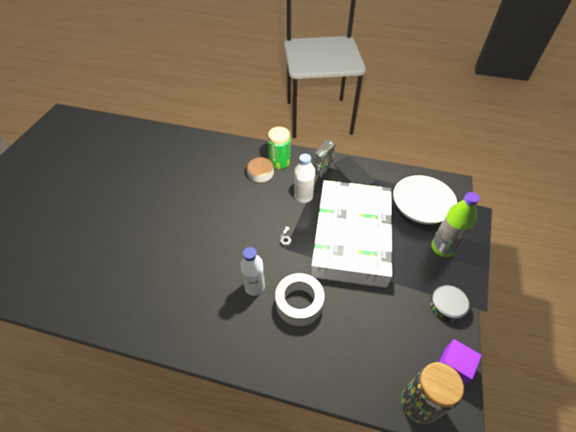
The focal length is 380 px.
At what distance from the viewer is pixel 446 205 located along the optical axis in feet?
3.67

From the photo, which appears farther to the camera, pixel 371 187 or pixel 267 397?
pixel 371 187

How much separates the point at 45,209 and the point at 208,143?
54.2cm

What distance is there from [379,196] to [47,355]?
1.53 m

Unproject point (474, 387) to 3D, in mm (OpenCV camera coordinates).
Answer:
(404, 373, 821)

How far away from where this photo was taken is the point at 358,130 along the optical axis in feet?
8.31

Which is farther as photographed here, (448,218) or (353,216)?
(353,216)

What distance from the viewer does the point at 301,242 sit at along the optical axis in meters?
1.06

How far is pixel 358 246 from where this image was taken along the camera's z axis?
3.213 ft

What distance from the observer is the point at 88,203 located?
3.785 feet

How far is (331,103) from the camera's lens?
2.73 metres

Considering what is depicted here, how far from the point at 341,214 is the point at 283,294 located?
0.937 ft

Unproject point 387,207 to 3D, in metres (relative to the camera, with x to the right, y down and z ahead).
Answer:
(0.278, -0.025, 1.062)

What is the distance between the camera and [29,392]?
1.52 meters

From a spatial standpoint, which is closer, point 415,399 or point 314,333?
point 415,399

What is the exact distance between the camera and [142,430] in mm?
1432

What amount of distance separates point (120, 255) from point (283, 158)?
21.90 inches

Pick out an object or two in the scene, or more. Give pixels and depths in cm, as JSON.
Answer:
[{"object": "bowl", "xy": [423, 199], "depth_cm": 115.4}, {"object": "block", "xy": [461, 360], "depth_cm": 79.9}, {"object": "box", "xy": [354, 235], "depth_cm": 100.2}]
